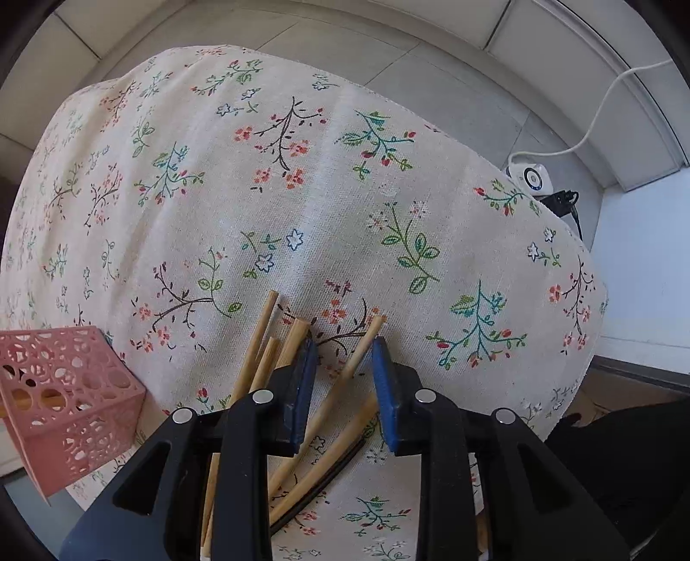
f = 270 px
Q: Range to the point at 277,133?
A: Looks like 126 millimeters.
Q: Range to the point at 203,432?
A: Looks like 66 millimeters.
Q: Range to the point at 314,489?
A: Looks like 116 millimeters.
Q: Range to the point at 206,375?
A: Looks like 121 millimeters.
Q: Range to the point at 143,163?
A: Looks like 126 millimeters.
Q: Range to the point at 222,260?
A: Looks like 123 millimeters.
